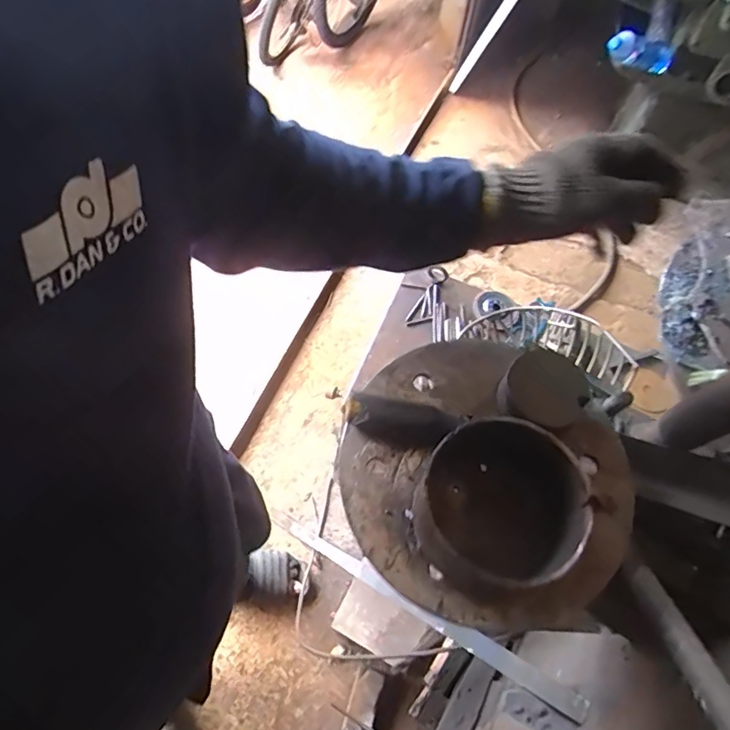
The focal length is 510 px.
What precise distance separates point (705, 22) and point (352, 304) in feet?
3.75

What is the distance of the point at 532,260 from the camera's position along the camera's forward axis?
1.63m

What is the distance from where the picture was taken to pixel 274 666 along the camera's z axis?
3.554 feet

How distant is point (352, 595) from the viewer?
1074 mm

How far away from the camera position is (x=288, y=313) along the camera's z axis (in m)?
1.51

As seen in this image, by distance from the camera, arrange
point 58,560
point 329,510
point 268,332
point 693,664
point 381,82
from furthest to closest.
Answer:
point 381,82 → point 268,332 → point 329,510 → point 58,560 → point 693,664

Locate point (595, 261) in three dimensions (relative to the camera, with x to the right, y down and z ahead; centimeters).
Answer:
(71.4, -32.0, 157.7)

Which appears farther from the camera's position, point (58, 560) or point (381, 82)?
point (381, 82)

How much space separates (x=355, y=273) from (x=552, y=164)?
1.18 m

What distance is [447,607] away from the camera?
0.38 metres

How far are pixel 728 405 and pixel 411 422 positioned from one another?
0.808 ft

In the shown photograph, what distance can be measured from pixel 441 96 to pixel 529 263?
0.83m

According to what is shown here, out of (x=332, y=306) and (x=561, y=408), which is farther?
(x=332, y=306)

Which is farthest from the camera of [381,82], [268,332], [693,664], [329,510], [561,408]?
[381,82]

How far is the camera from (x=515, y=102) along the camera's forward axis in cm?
206.0

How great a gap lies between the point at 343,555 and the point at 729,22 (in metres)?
1.56

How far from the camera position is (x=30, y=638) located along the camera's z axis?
0.33 m

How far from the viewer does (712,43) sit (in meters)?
1.34

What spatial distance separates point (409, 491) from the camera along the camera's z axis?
418 millimetres

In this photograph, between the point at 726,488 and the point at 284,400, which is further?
the point at 284,400

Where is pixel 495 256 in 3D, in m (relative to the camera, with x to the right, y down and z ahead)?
(0.411, -0.343, 1.610)

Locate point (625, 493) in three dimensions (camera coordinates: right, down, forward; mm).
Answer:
(215, 106, 420)

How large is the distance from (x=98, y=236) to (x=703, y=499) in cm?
50.7
